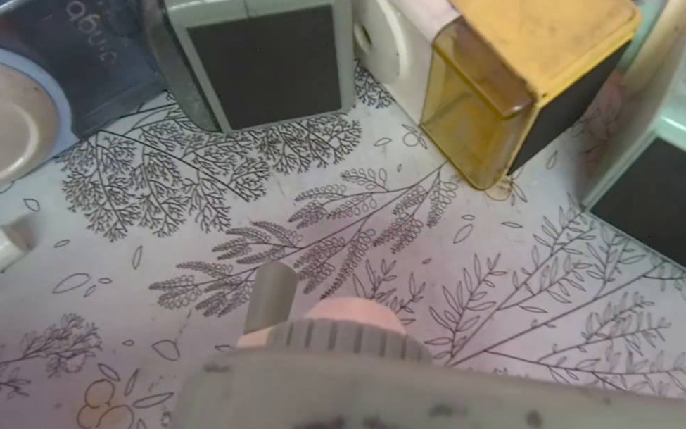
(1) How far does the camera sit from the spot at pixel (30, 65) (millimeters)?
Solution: 154 millimeters
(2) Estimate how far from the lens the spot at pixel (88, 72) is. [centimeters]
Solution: 16.7 centimeters
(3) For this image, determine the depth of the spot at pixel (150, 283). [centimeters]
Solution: 16.4 centimeters
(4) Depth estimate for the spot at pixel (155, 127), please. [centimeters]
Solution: 18.9 centimeters
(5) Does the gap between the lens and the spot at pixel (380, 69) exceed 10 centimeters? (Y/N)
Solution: Y
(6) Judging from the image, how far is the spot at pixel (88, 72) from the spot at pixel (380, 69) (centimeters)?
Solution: 9.6 centimeters
